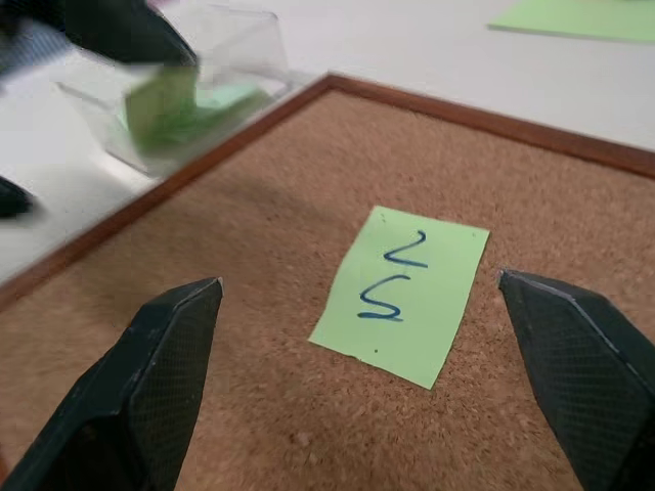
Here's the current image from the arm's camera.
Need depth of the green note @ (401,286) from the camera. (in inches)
about 6.3 inches
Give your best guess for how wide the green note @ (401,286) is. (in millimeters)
about 53 millimeters
